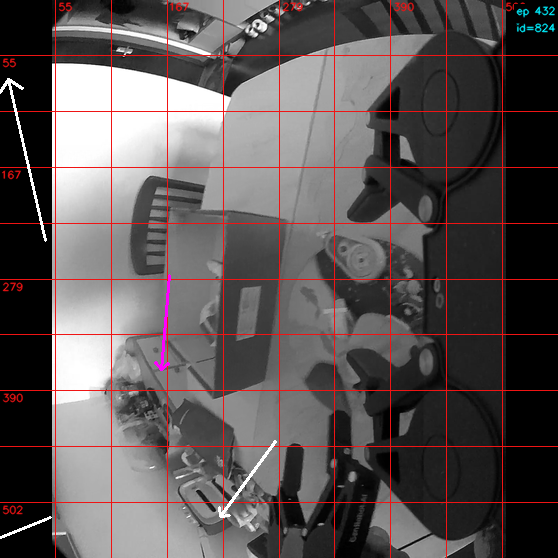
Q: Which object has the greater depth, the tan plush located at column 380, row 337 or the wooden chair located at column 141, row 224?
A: wooden chair
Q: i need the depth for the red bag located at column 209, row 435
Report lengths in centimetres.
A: 56.3
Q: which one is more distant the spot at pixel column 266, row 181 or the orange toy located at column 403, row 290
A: spot at pixel column 266, row 181
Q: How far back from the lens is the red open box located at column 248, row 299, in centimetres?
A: 36.0
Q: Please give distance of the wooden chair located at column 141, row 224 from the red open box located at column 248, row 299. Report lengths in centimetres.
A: 91.8
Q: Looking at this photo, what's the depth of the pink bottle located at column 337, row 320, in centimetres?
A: 30.2
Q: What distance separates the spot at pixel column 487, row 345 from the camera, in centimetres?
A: 3.8
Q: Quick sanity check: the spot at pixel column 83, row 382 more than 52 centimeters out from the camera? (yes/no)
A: yes
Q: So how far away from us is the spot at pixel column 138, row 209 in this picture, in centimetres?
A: 95.6
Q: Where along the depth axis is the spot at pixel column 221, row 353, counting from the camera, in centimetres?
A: 34.6
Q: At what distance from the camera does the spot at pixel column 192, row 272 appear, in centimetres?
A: 50.4
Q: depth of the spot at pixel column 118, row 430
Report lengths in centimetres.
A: 83.2
